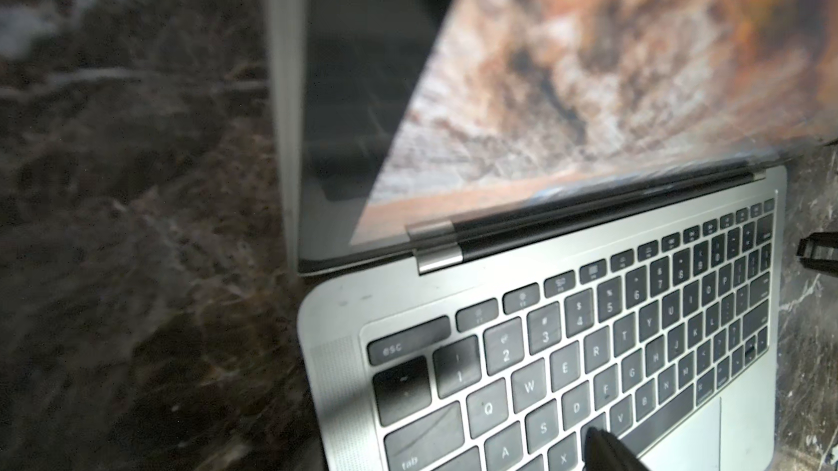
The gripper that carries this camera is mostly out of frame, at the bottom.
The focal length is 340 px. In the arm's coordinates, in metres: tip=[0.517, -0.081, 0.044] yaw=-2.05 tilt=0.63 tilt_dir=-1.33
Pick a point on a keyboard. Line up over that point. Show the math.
Keyboard: at (611, 345)
Spot straight below the gripper: (432, 419)
Offset right in the image ≈ 0.088 m
Offset up in the image ≈ 0.010 m
Image right, in the arm's axes = (cos(yaw), sin(yaw)) = (cos(-2.05), sin(-2.05)) = (-0.461, -0.887)
Image up, in the arm's axes = (-sin(yaw), cos(yaw)) = (0.887, -0.461)
Move = offset right · image right + offset up · image up = 0.088 · (-0.461, -0.887) + 0.010 · (0.887, -0.461) = (-0.032, -0.083) m
New position = tip + move = (0.517, -0.081) + (-0.032, -0.083) = (0.485, -0.164) m
Length of the move = √((-0.032)² + (-0.083)²) = 0.089 m
Lined up before moving (within 0.02 m)? 0.089 ≥ 0.02, so no
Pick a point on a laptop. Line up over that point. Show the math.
Laptop: at (528, 305)
Spot straight below the gripper: (432, 419)
Offset right in the image ≈ 0.039 m
Offset up in the image ≈ 0.031 m
Image right, in the arm's axes = (cos(yaw), sin(yaw)) = (cos(-2.05), sin(-2.05)) = (-0.461, -0.887)
Image up, in the arm's axes = (-sin(yaw), cos(yaw)) = (0.887, -0.461)
Move = offset right · image right + offset up · image up = 0.039 · (-0.461, -0.887) + 0.031 · (0.887, -0.461) = (0.010, -0.049) m
New position = tip + move = (0.517, -0.081) + (0.010, -0.049) = (0.527, -0.130) m
Length of the move = √(0.010² + (-0.049)²) = 0.050 m
Lined up before moving (within 0.02 m)? 0.050 ≥ 0.02, so no
